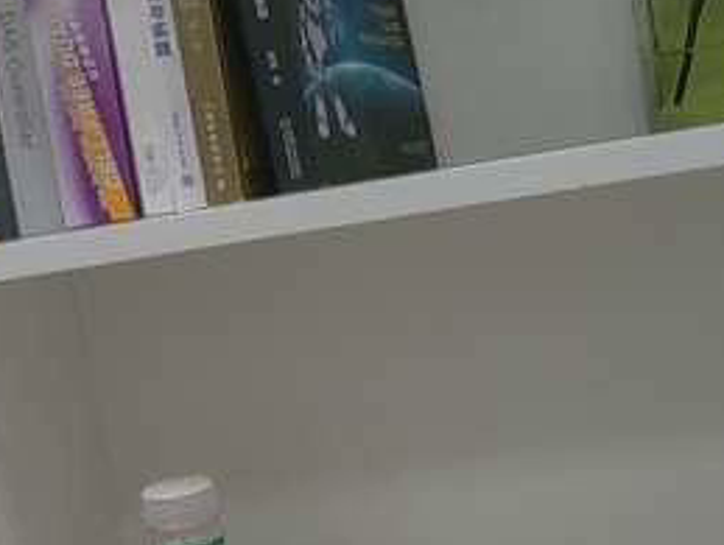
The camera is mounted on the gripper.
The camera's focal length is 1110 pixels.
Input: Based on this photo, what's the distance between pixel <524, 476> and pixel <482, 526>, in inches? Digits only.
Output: 2
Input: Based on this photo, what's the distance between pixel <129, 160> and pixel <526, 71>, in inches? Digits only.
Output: 11
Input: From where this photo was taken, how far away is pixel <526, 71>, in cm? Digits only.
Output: 75
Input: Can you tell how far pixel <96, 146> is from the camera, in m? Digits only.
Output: 0.59
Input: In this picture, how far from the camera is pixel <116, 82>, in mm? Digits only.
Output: 583
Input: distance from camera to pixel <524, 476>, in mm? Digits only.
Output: 775
